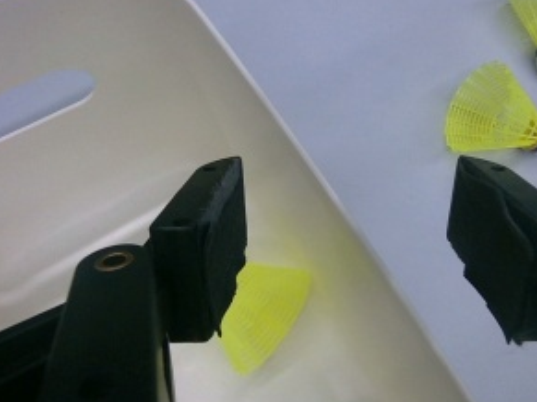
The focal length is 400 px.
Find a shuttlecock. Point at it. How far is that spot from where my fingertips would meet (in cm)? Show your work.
Where the fingertips would meet: at (338, 185), depth: about 10.8 cm
Shuttlecock: at (495, 120), depth: about 27.4 cm
Forward = object depth - fingertip depth = 27.4 - 10.8 = 16.6 cm
Right of the fingertips: about 11.5 cm
Down from the fingertips: about -5.2 cm
Distance = sqrt(forward^2 + right^2 + down^2) = sqrt(16.6^2 + 11.5^2 + (-5.2)^2) = 20.9 cm
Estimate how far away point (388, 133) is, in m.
0.301
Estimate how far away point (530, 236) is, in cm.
7.9
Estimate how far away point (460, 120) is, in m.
0.298
